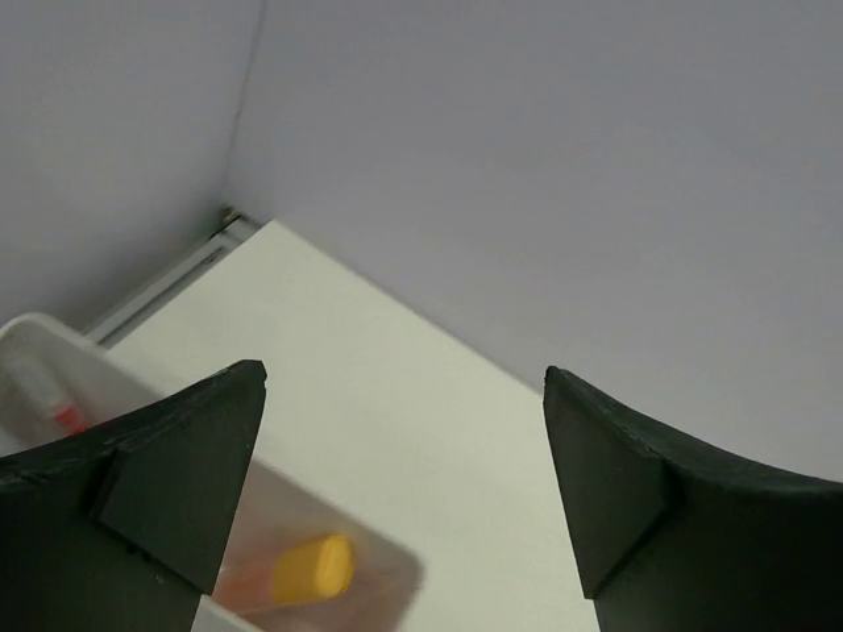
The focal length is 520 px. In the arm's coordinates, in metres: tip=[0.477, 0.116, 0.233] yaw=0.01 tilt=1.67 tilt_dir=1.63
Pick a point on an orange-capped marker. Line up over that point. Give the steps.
Orange-capped marker: pixel (297, 573)
Where the gripper would land: (306, 503)
Gap right in the picture: about 0.007 m
Gap up in the picture: about -0.018 m
Picture right, in the arm's axes = (cos(yaw), sin(yaw)) = (cos(0.01), sin(0.01)) = (1.000, 0.010)
Picture up, in the arm's axes = (-sin(yaw), cos(yaw)) = (-0.010, 1.000)
Move = gap right * picture right + gap up * picture up = 0.007 * (1.000, 0.010) + (-0.018) * (-0.010, 1.000) = (0.007, -0.018) m
New position = tip + move = (0.477, 0.116) + (0.007, -0.018) = (0.484, 0.098) m
Distance to move = sqrt(0.007^2 + (-0.018)^2) = 0.019 m
Already lined up (within 0.02 m)? 0.019 < 0.02, so yes
